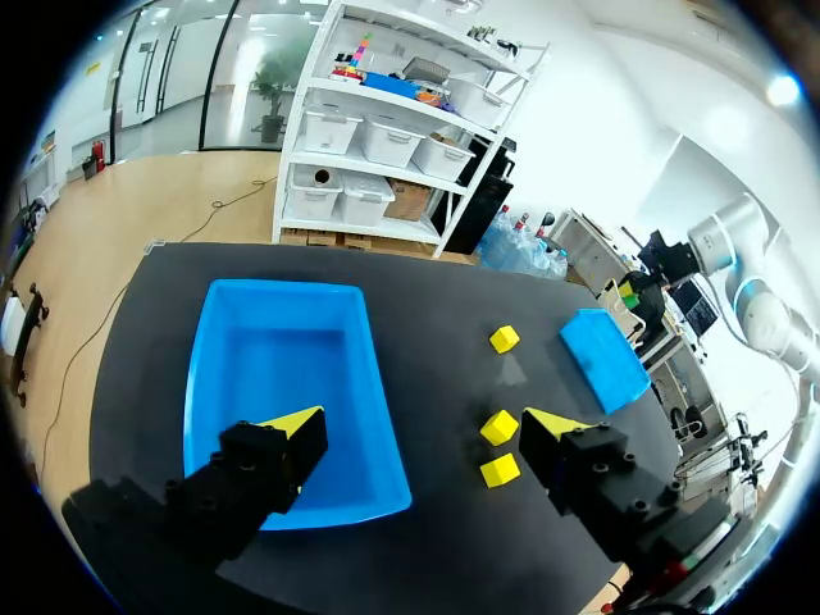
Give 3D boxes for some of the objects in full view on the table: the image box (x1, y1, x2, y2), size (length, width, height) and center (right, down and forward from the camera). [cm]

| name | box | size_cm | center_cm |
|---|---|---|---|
| yellow cube | [480, 454, 520, 488] | [3.2, 2.9, 3.1] | [9.9, 18.9, 25.6] |

